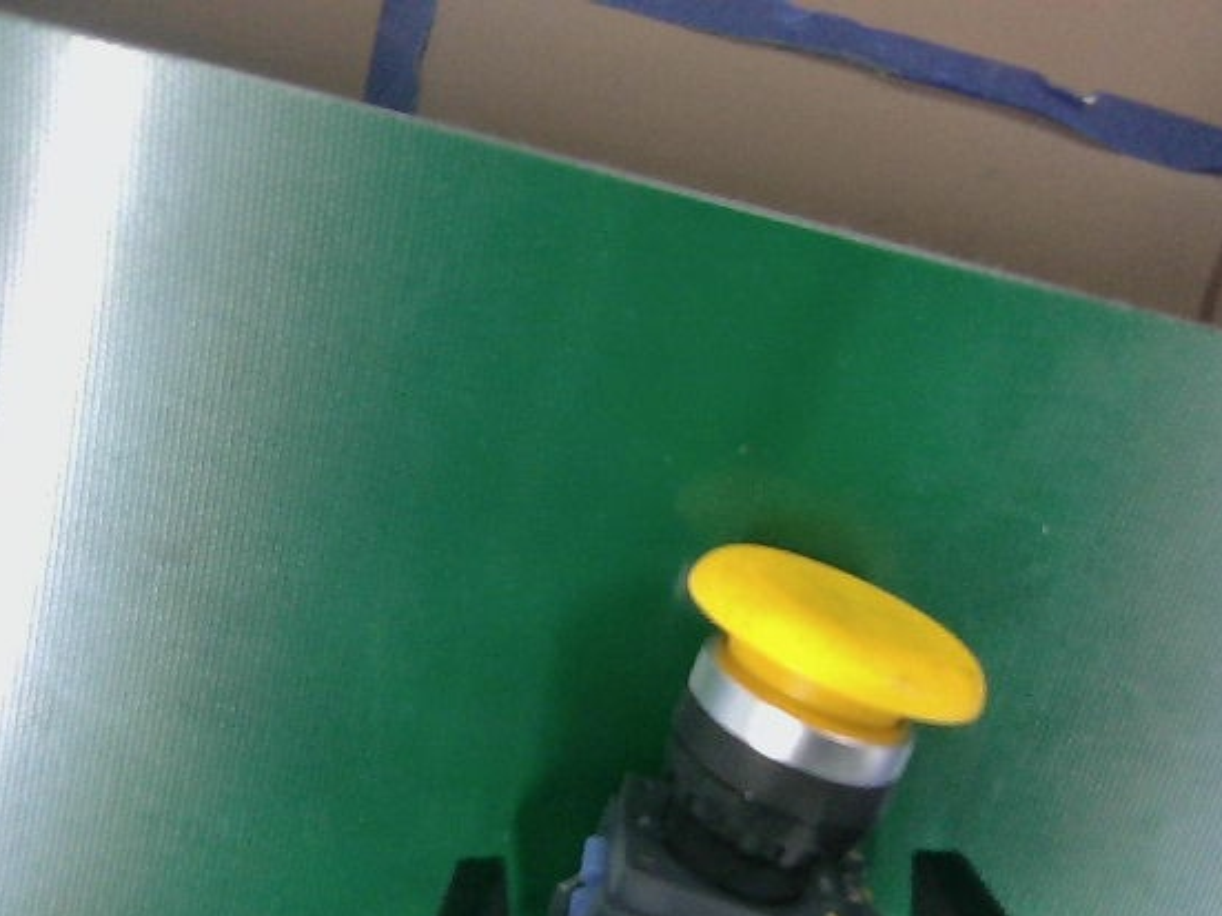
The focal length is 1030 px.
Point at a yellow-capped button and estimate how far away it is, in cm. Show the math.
Location: (819, 642)
Edge pixels: (689, 579), (970, 720)
Span in pixels = sqrt((970 - 689)^2 + (720 - 579)^2) = 314 px
Physical span ≈ 4.0 cm
Distance = focal length * physical span / span in pixels = 1030 * 4.0 / 314 = 13.1 cm
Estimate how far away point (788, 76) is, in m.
0.198
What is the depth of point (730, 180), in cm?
20.2
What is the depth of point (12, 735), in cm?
14.8
